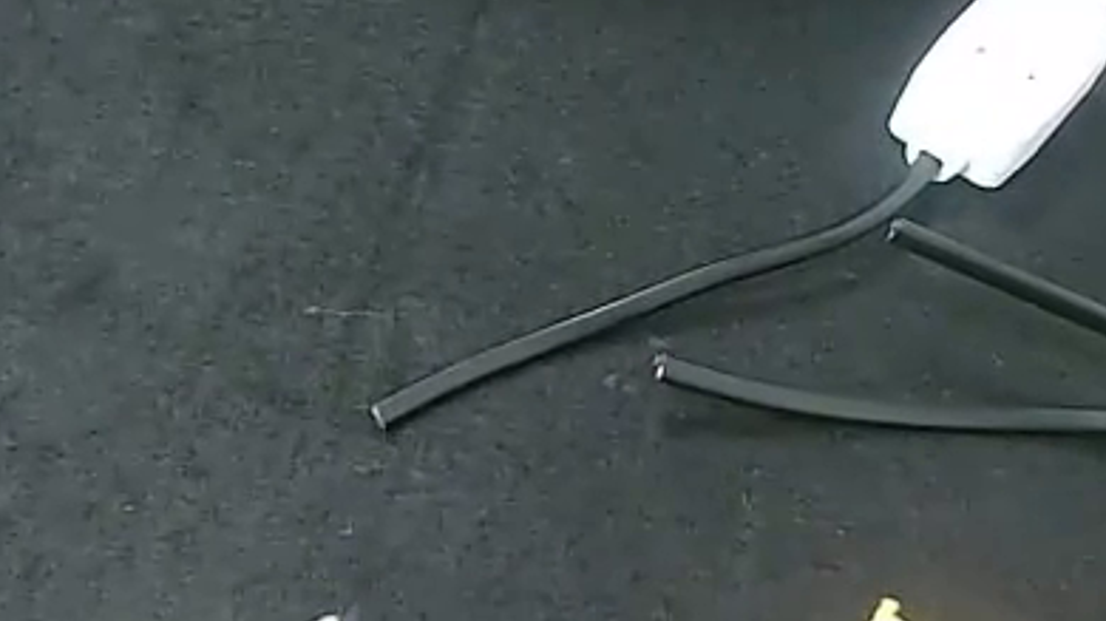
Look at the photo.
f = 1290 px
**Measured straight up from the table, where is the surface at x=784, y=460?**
It's 0.0 cm up.

